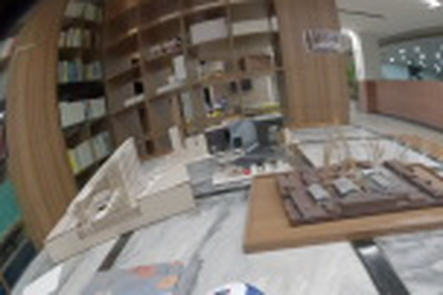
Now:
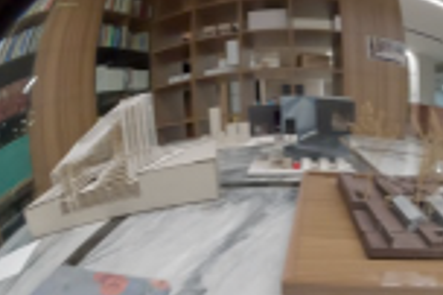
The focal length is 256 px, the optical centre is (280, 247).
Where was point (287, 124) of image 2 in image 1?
[235, 141]
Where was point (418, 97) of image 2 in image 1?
[364, 74]
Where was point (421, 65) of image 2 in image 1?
[363, 43]
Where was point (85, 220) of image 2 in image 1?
[100, 240]
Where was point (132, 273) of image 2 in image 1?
[155, 262]
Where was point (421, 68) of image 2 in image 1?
[364, 46]
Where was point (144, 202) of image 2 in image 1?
[144, 219]
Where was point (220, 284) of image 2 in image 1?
[210, 255]
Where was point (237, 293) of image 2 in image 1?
[221, 257]
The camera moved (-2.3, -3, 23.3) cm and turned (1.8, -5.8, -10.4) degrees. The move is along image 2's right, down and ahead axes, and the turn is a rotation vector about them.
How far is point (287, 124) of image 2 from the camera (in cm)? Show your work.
Same point in image 1: (235, 141)
Lens distortion: too large to triangulate
Estimated depth ≈ 64.1 cm
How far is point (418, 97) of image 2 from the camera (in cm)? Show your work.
Same point in image 1: (364, 74)
Lens distortion: too large to triangulate
Estimated depth ≈ 512.8 cm
